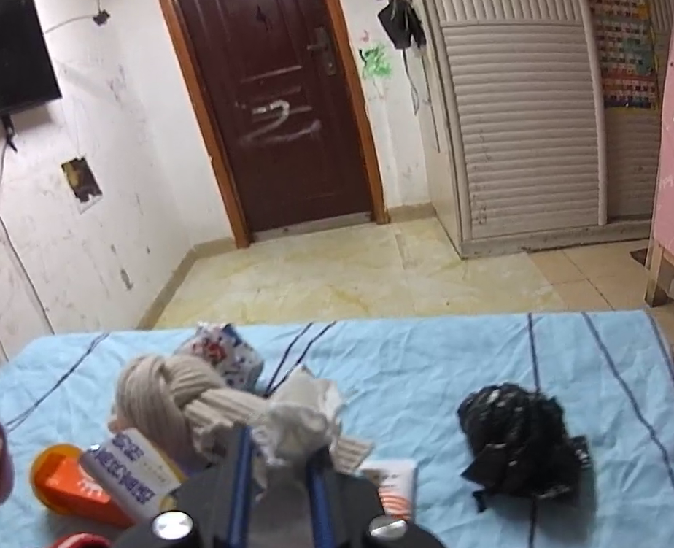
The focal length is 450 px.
- how far away is the spot at pixel column 20, row 11 from the camera in this shot
Measure in meters.
- ~1.16 m
- Let me check the distance from the spot at pixel column 20, row 11 to the spot at pixel column 141, row 23. Measure in meters.
- ~0.98 m
- What's the z-distance of the spot at pixel column 198, row 145 from the camera, in meters?
- ~2.42 m
- Give the 3D distance separating the spot at pixel column 198, row 145 and the spot at pixel column 273, row 7. Measure in meters.
- ~0.91 m
- Please report the distance between the lens and the spot at pixel column 141, row 23. Measure in meters.
- ~2.06 m
- What is the depth value of the spot at pixel column 314, row 115, in meters?
- ~2.38 m
- Report the depth value at the spot at pixel column 273, row 7. Measure in meters.
- ~2.12 m
